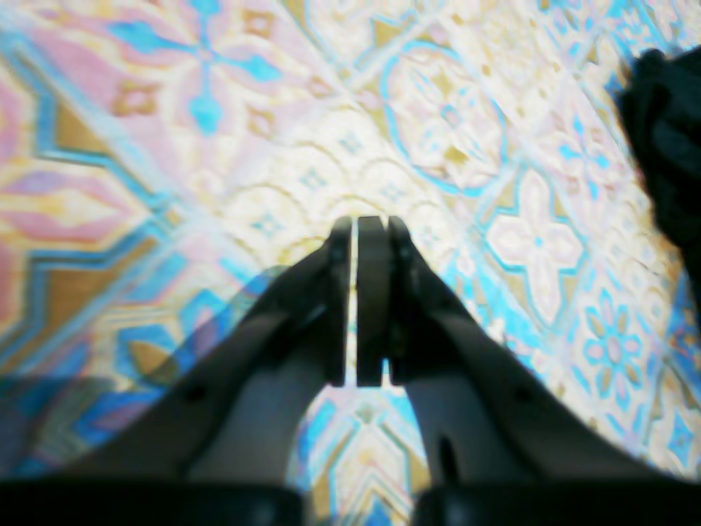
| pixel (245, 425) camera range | 7 centimetres |
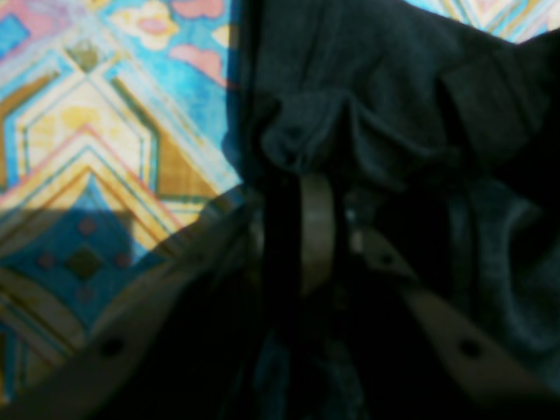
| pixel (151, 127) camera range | 11 centimetres |
